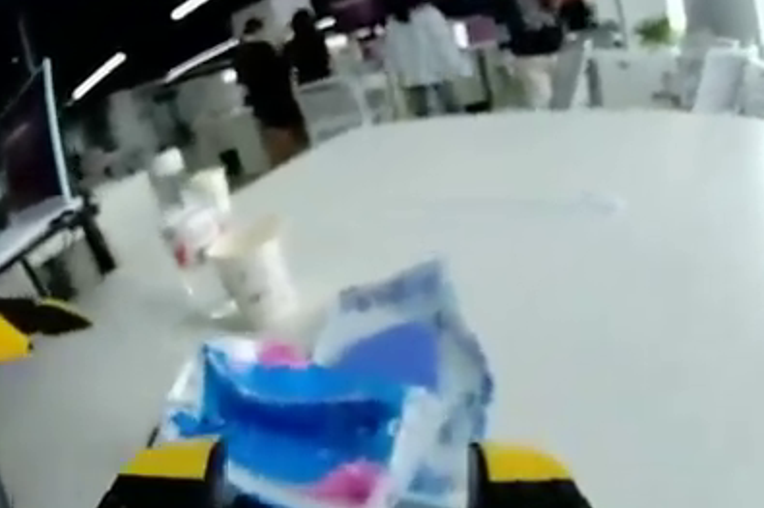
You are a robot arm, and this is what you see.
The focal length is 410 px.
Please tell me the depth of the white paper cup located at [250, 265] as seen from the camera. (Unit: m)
Roughly 0.345 m.
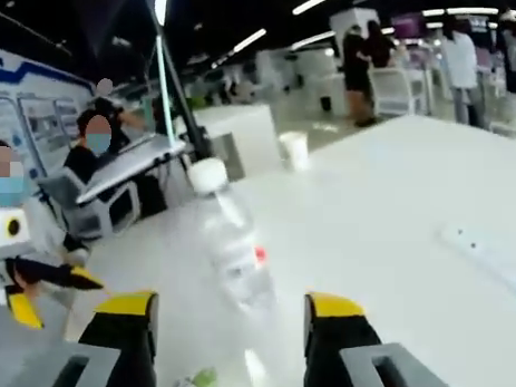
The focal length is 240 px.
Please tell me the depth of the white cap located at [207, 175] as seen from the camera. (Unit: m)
Roughly 0.194 m.
